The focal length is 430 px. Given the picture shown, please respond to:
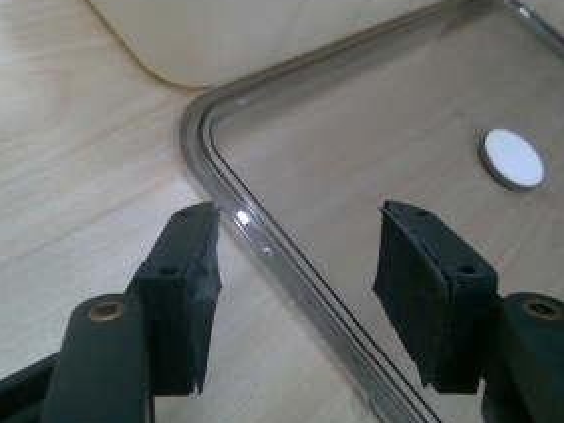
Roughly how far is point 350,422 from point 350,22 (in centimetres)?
18.7

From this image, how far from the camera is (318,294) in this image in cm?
15.9

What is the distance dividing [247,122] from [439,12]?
18.8 centimetres

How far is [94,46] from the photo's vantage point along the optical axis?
178 mm

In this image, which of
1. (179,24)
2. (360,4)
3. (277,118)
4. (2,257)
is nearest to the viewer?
(2,257)

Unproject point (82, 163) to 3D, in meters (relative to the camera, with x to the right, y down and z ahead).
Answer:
(-0.072, -0.017, 0.151)

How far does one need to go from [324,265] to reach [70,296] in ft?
0.294

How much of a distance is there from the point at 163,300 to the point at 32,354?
0.248 feet

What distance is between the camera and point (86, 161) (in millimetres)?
152

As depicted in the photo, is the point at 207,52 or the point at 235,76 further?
the point at 235,76

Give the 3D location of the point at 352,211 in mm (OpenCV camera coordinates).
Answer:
(29, 0, 184)

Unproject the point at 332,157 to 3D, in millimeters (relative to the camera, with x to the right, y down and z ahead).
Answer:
(22, -24, 195)

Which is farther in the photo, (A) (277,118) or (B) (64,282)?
(A) (277,118)

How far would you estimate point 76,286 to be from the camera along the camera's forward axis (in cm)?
13.2

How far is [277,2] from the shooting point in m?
0.164

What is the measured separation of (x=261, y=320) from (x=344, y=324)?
3.1cm

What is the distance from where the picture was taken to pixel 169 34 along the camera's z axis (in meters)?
0.157

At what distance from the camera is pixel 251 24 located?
164mm

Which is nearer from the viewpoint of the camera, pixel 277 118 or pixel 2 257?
pixel 2 257

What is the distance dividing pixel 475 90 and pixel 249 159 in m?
0.162

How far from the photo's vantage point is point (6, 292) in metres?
0.124

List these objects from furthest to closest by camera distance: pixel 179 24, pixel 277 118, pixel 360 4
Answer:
pixel 360 4 > pixel 277 118 > pixel 179 24

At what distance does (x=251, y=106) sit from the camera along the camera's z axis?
193 millimetres
